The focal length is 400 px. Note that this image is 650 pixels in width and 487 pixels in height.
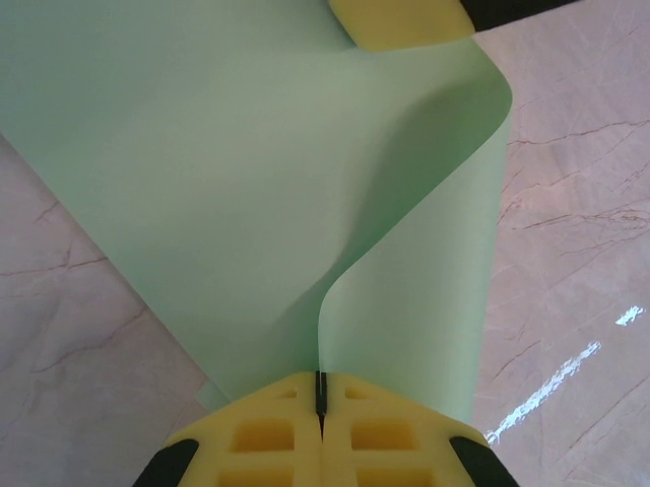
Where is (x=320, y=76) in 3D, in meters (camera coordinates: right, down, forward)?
(0.000, -0.039, 0.092)

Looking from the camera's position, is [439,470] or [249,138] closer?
[439,470]

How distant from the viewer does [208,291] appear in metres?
0.087

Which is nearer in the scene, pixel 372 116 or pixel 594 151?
pixel 372 116

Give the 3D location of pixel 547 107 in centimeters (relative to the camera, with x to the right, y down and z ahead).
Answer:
(6.5, -3.9, 11.3)

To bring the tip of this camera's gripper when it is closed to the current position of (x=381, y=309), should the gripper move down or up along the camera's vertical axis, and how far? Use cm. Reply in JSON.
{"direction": "up", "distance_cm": 1.9}

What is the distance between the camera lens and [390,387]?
0.328 ft

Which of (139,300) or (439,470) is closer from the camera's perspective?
(439,470)

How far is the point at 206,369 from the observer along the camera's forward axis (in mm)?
88

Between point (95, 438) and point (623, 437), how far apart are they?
15.6cm

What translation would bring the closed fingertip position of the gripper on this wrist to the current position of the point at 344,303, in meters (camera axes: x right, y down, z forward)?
(0.005, -0.021, 0.003)

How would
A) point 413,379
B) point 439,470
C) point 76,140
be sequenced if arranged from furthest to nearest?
point 413,379 > point 76,140 > point 439,470

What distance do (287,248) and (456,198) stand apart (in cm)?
4.6

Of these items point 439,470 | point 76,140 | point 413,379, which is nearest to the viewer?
point 439,470

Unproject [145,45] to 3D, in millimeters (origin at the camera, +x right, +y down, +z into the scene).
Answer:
(-35, -41, 81)

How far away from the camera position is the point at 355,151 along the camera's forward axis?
0.314 ft

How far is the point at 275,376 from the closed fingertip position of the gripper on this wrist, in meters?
0.012

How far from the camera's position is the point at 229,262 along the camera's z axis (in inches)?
3.47

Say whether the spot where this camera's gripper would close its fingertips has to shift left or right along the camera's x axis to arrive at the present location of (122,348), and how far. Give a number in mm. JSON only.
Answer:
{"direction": "left", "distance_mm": 42}

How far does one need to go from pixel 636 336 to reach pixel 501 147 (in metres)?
0.081

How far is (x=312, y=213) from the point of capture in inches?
3.67

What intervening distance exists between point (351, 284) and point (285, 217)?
23 mm

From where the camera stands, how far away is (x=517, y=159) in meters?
0.111

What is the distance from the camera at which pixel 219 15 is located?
85 mm

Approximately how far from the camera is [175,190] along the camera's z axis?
84mm

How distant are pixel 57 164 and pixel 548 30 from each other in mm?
129

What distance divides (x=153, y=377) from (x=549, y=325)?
0.109 meters
